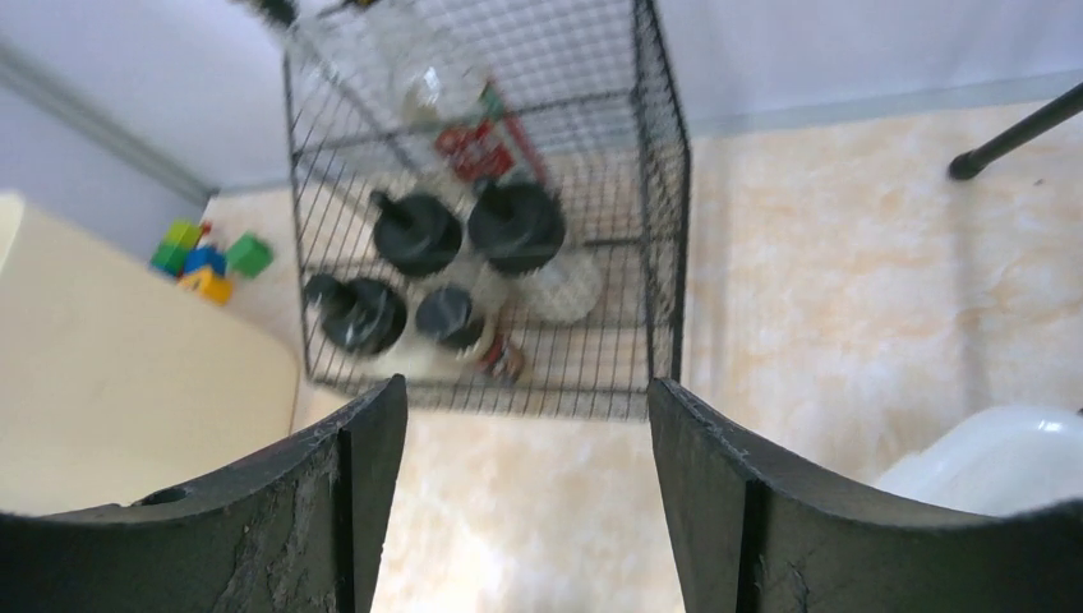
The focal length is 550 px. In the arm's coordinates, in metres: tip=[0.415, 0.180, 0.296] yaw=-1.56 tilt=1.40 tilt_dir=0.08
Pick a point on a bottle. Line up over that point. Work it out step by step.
Bottle: at (516, 229)
Spot straight below the gripper: (687, 527)
Gap right in the picture ≈ -0.062 m
Gap up in the picture ≈ 0.161 m
Picture right, in the arm's axes = (cos(yaw), sin(yaw)) = (cos(-1.56), sin(-1.56)) = (0.011, -1.000)
Picture up, in the arm's axes = (-sin(yaw), cos(yaw)) = (1.000, 0.011)
Move = gap right × picture right + gap up × picture up = -0.062 × (0.011, -1.000) + 0.161 × (1.000, 0.011) = (0.160, 0.064) m
New position = tip + move = (0.415, 0.180) + (0.160, 0.064) = (0.575, 0.244) m
Length of the move = √(0.160² + 0.064²) = 0.172 m
Lined up to begin with (within 0.02 m)? 0.172 ≥ 0.02, so no
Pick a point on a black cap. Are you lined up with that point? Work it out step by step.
Black cap: at (419, 229)
Spot straight below the gripper: (687, 527)
Gap right in the picture ≈ -0.131 m
Gap up in the picture ≈ 0.174 m
Picture right, in the arm's axes = (cos(yaw), sin(yaw)) = (cos(-1.56), sin(-1.56)) = (0.011, -1.000)
Picture up, in the arm's axes = (-sin(yaw), cos(yaw)) = (1.000, 0.011)
Move = gap right × picture right + gap up × picture up = -0.131 × (0.011, -1.000) + 0.174 × (1.000, 0.011) = (0.173, 0.133) m
New position = tip + move = (0.415, 0.180) + (0.173, 0.133) = (0.588, 0.313) m
Length of the move = √(0.173² + 0.133²) = 0.218 m
Lined up (within 0.02 m)? 0.218 ≥ 0.02, so no
